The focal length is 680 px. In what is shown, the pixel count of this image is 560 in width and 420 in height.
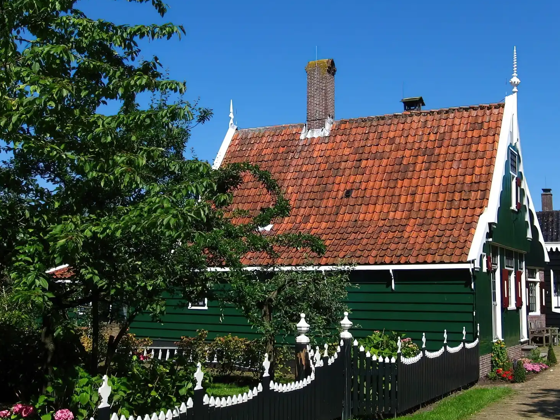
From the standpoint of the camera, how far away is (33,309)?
7513 mm

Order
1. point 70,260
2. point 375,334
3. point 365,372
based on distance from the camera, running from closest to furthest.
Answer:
point 70,260 → point 365,372 → point 375,334

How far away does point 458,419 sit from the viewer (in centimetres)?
1169

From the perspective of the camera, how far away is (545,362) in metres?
19.3

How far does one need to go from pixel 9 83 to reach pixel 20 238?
1.68 meters

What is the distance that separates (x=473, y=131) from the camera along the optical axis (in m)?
18.7

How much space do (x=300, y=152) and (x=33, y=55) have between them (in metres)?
14.1

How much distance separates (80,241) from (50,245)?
46 cm

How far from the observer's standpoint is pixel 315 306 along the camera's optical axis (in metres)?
13.4

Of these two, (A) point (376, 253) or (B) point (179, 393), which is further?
(A) point (376, 253)

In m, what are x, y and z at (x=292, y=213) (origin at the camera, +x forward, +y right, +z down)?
(19.61, 0.37, 0.11)

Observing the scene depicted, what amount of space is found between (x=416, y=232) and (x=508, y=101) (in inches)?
196

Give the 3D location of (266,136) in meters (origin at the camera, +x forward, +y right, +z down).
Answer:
(22.59, -0.45, -2.41)

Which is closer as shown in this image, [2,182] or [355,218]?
[2,182]

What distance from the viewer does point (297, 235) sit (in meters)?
12.9

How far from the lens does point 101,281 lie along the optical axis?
742 cm

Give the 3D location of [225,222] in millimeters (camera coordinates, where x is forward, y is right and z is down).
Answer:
(10958, -873, 206)

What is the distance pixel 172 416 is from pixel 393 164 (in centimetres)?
1366

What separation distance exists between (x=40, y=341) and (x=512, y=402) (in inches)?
371

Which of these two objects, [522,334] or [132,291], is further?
[522,334]

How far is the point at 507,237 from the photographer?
19943 millimetres

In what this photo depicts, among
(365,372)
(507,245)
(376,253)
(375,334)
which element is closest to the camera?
(365,372)

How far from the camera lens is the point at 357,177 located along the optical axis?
19505 mm
